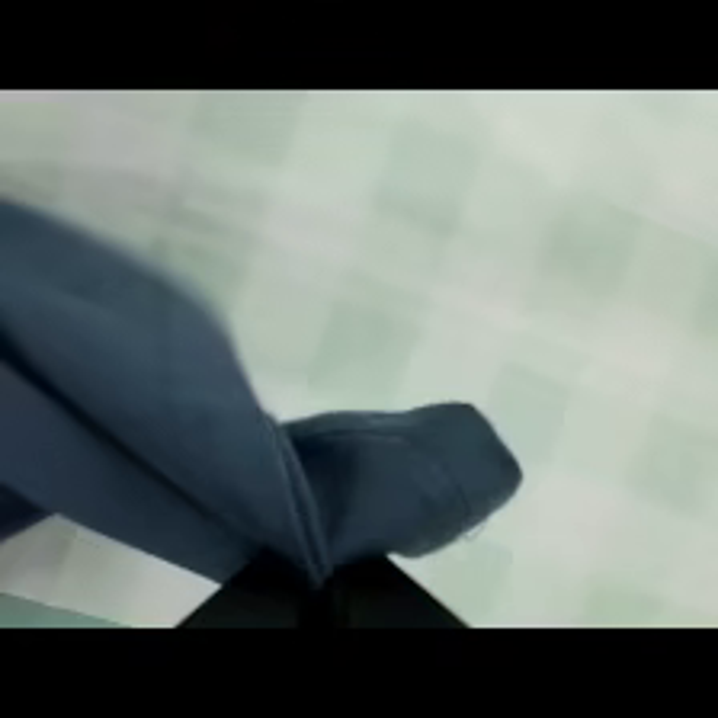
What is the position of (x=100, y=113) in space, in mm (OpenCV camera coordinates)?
(-85, -116, 298)

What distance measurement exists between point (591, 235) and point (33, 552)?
0.929ft

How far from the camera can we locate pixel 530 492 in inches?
13.54

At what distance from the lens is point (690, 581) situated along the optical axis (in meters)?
0.361

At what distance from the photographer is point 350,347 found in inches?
12.81

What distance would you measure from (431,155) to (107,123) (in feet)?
0.448

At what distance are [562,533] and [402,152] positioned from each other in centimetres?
19.1

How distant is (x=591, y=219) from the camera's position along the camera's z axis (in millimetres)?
335

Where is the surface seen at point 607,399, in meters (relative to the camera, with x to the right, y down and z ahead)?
(0.139, 0.000, 0.346)

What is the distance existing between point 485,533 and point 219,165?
203mm

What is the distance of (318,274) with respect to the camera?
0.320m

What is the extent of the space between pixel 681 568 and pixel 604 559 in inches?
1.61

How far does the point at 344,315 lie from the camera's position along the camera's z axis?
0.324 m

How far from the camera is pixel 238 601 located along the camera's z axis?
0.142 metres

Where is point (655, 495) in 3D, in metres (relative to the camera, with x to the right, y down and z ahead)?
(0.165, 0.046, 0.355)

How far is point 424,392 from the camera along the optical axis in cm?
33.2

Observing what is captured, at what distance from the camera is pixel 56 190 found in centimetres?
30.0

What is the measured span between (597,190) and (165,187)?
0.193m
